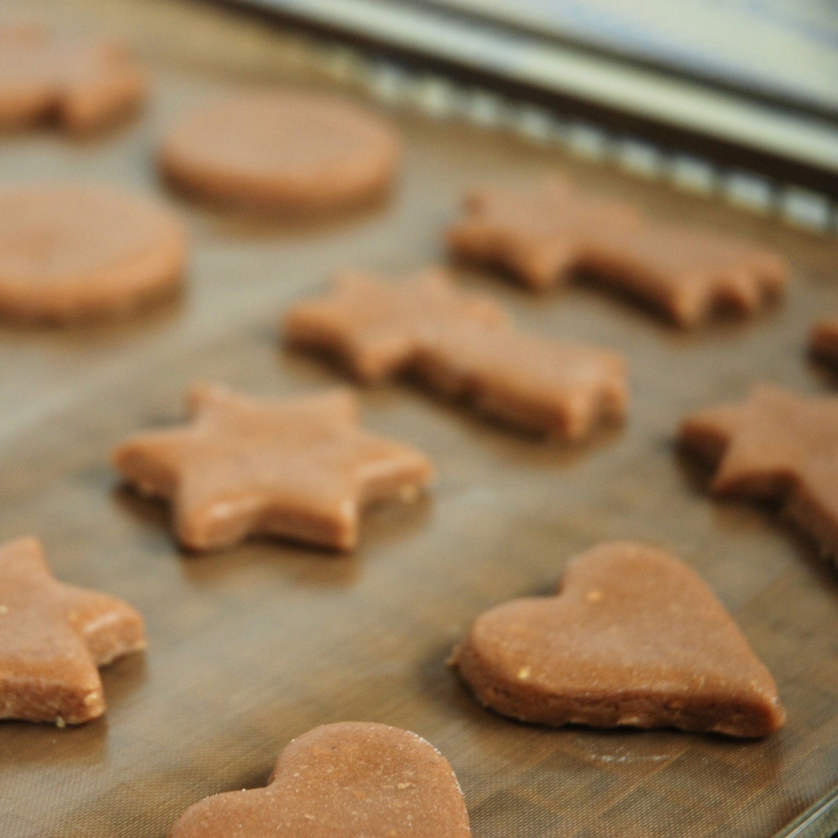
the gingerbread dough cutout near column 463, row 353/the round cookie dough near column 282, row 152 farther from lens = The round cookie dough
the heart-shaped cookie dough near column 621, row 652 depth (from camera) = 312 mm
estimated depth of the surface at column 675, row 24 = 473 mm
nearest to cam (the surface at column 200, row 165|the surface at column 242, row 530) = The surface at column 242, row 530
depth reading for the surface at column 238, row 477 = 346 mm
